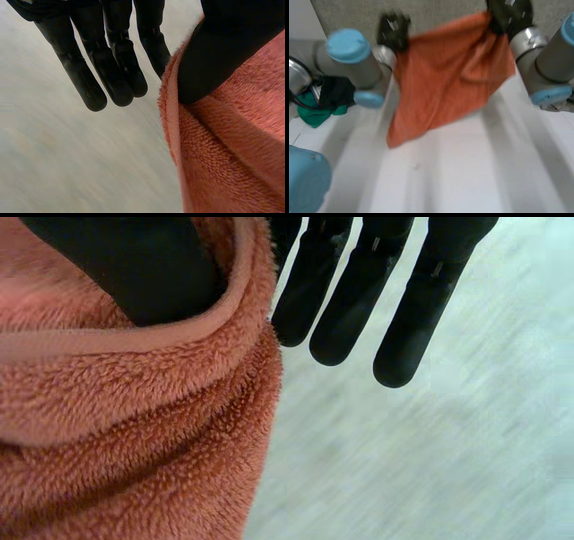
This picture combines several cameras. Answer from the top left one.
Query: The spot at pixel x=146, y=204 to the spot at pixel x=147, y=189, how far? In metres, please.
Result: 0.034 metres
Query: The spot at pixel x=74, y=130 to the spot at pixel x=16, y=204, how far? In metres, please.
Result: 0.212 metres
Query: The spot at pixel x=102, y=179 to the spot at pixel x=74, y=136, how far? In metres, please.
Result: 0.134 metres
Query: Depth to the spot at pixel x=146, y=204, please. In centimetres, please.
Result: 45.4 centimetres
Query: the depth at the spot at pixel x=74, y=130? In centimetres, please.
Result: 46.7 centimetres
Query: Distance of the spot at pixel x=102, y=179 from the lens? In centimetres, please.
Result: 44.8 centimetres
